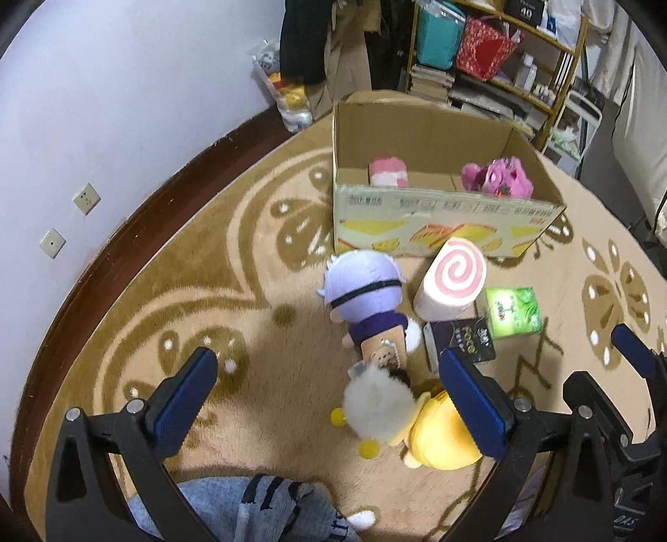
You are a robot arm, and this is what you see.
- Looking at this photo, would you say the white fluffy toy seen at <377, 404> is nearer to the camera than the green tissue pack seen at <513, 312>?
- Yes
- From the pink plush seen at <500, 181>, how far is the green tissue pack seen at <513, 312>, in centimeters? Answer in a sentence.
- The real-world distance between the pink plush seen at <500, 181> and the green tissue pack seen at <513, 312> is approximately 13.2 centimeters.
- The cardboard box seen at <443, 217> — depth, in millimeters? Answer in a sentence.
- From where the picture was taken, the cardboard box seen at <443, 217> is about 215 millimeters away.
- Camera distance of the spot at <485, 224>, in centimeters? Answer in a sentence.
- From the viewpoint of this photo, the spot at <485, 224> is 22.2 centimeters away.
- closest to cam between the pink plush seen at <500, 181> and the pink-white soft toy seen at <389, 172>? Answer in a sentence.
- When the pink plush seen at <500, 181> and the pink-white soft toy seen at <389, 172> are compared by distance to the camera, the closer is the pink plush.
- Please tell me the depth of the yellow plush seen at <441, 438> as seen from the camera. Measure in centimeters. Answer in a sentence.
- The depth of the yellow plush seen at <441, 438> is 15.9 centimeters.
